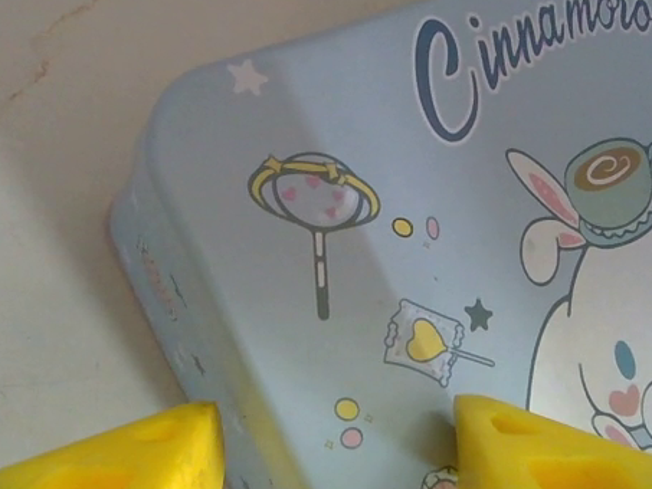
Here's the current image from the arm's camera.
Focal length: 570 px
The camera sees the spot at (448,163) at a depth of 4 inches.
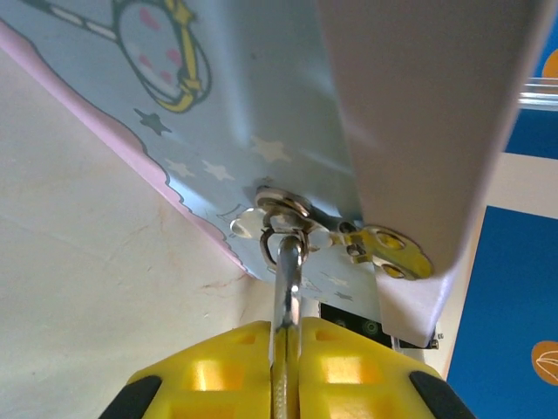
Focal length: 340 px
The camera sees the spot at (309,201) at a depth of 3 inches.
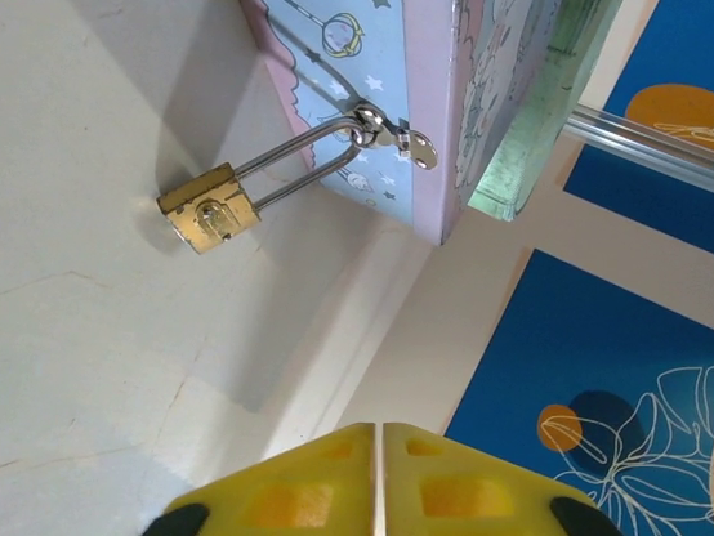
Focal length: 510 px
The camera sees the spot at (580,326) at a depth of 28 inches.
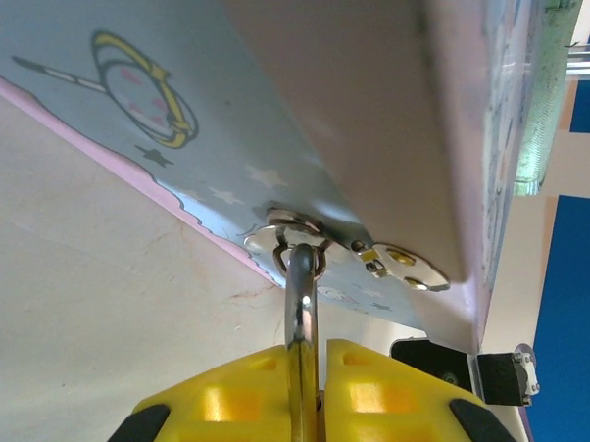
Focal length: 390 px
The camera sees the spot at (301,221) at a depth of 3 inches.
